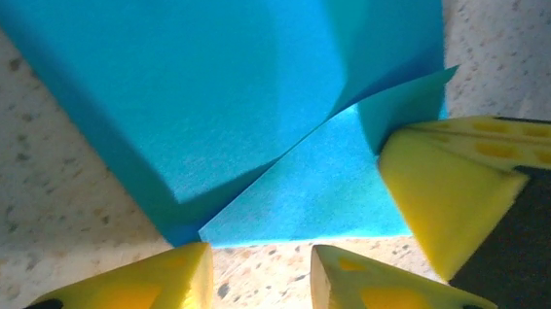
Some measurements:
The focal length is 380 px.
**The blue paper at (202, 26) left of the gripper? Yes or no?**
yes

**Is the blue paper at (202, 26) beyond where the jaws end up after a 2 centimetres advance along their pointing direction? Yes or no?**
no

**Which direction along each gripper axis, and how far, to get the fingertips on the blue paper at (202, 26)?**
left 1.2 centimetres, up 5.6 centimetres and forward 0.8 centimetres

